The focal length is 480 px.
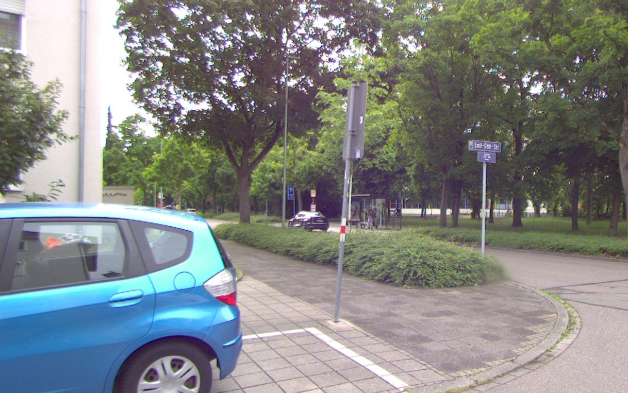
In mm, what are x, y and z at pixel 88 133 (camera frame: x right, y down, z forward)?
(-5017, -1359, 11517)

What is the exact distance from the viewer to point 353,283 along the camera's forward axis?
29.2ft

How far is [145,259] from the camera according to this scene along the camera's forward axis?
3523 millimetres

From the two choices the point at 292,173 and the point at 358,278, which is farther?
the point at 292,173

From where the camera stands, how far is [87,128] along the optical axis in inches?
454

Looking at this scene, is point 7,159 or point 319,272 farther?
point 319,272

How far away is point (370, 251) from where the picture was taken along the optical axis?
1058 cm

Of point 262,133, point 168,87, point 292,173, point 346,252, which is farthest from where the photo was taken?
point 292,173

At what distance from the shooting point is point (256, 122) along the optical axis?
71.3 feet

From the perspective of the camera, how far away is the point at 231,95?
80.1ft

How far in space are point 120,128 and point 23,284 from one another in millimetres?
81425

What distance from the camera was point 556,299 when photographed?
7.65 metres

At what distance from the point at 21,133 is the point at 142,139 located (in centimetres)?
7477

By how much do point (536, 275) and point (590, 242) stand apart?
740 cm

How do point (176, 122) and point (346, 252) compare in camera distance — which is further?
point (176, 122)

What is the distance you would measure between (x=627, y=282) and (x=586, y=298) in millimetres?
2587

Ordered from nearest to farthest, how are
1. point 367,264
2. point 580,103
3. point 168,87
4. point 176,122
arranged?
1. point 367,264
2. point 580,103
3. point 168,87
4. point 176,122

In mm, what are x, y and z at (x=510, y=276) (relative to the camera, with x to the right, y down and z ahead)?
(4476, 1735, 10379)

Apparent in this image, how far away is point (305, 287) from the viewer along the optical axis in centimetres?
871

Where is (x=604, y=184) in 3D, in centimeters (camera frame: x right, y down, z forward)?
(1430, -58, 2198)

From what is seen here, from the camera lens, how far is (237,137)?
83.5 ft

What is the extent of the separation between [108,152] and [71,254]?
3064 inches

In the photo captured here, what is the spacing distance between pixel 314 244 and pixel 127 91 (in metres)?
17.8
